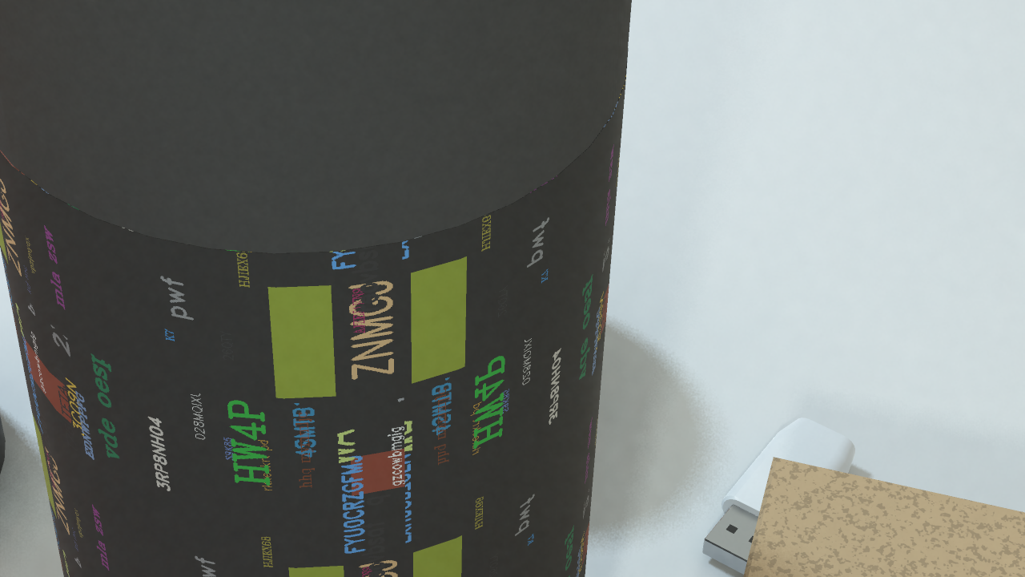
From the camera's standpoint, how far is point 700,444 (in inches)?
16.64

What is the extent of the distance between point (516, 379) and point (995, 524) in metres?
0.11

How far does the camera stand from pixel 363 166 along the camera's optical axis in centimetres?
22.3

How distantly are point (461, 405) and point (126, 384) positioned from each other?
44 millimetres

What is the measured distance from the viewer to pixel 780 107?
516mm

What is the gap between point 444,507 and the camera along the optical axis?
267 millimetres

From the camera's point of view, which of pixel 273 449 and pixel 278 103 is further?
pixel 273 449

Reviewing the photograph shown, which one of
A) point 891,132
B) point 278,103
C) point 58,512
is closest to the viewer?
point 278,103

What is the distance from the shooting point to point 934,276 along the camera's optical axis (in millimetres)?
467

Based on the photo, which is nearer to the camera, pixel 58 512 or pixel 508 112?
pixel 508 112

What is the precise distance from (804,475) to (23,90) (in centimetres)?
16.6

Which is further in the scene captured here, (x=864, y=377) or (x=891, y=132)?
(x=891, y=132)

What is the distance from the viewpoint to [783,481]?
1.110 feet

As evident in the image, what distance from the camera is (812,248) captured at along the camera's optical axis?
473 millimetres

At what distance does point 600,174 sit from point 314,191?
0.05 metres

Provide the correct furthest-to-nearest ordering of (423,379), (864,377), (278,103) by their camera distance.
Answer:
(864,377), (423,379), (278,103)

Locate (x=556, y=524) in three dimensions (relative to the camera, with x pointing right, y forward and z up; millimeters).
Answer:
(7, 292, -36)

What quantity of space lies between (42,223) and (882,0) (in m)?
0.36

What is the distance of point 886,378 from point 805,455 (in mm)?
40

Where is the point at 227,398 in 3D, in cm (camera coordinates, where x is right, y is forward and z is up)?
(-3.6, 24.6, -1.4)

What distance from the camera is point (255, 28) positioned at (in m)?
0.21

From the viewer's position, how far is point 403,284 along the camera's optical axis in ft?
0.78

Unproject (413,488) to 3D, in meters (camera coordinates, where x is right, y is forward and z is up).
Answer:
(-0.013, 0.261, -0.027)
